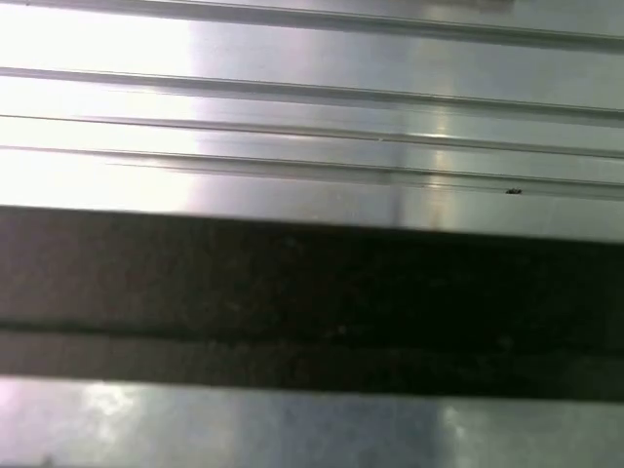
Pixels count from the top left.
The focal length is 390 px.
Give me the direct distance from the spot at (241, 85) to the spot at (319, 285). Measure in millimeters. 113 mm
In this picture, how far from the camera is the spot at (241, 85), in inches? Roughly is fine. 8 in
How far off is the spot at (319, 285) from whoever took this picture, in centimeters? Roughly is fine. 21 cm
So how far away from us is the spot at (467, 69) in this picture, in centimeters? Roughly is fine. 21 cm
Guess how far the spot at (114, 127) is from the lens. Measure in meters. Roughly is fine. 0.20 m
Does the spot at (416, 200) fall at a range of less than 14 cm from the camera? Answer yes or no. No
